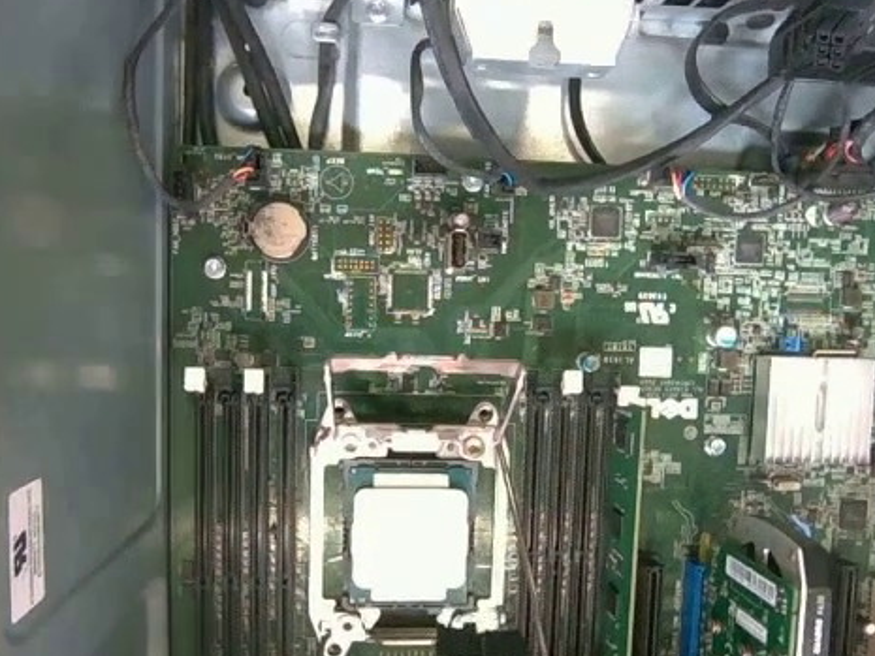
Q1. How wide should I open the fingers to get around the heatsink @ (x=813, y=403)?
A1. 4.8 centimeters

